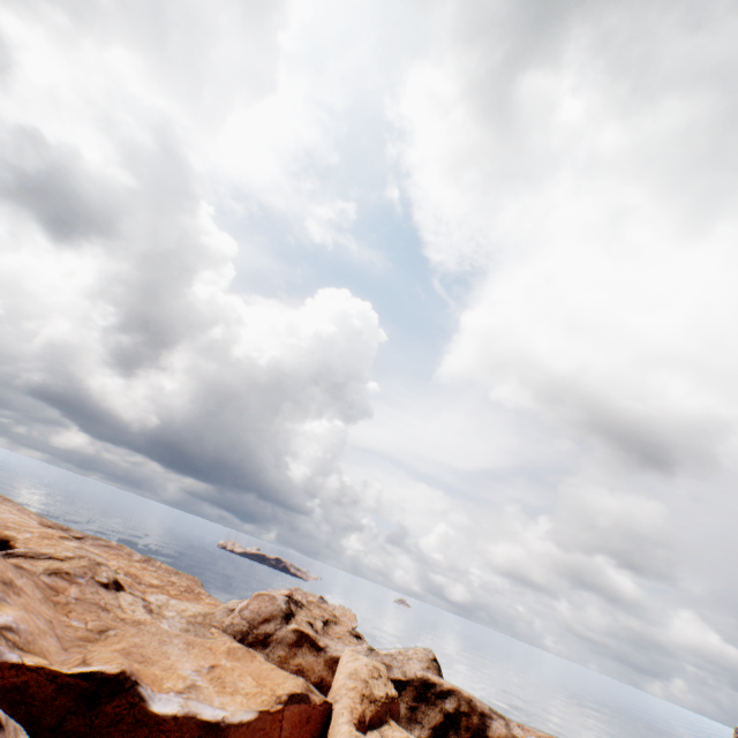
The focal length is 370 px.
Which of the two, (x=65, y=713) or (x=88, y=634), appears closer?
(x=65, y=713)

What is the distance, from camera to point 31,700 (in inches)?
626

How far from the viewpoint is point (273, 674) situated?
26.1 metres

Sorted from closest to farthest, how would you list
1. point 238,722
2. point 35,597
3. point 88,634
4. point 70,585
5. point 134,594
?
point 238,722 < point 35,597 < point 88,634 < point 70,585 < point 134,594

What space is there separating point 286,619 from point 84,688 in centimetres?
2767

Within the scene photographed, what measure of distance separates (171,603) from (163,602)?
3.34ft

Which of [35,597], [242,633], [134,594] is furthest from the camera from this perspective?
[242,633]

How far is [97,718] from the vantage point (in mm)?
16938

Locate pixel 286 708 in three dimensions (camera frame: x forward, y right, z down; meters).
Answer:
(22.52, -5.03, 20.72)

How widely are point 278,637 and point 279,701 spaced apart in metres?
18.7

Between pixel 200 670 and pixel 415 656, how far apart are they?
91.5 feet

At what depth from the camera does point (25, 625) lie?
58.1ft

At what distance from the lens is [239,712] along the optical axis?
2003 cm

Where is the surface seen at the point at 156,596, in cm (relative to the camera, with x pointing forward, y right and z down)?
(4191, -2416, 2586)

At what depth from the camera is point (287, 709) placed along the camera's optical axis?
74.1ft

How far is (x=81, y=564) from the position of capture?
91.6ft

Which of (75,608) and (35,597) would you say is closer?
(35,597)

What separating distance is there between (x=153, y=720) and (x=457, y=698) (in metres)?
29.8

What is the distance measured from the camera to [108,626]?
80.1 ft

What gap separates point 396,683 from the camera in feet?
119

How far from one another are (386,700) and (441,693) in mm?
9777

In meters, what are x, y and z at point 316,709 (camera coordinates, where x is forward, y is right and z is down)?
(25.02, -3.56, 23.10)

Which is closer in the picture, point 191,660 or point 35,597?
point 35,597
